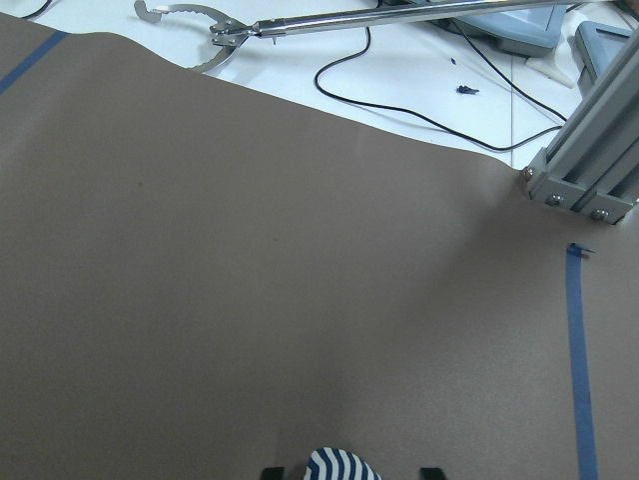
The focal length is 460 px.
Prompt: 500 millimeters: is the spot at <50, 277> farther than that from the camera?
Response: no

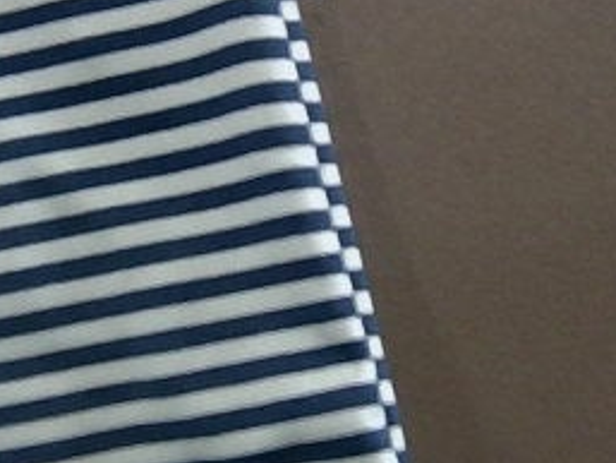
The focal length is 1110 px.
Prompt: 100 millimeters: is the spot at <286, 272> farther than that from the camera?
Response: yes

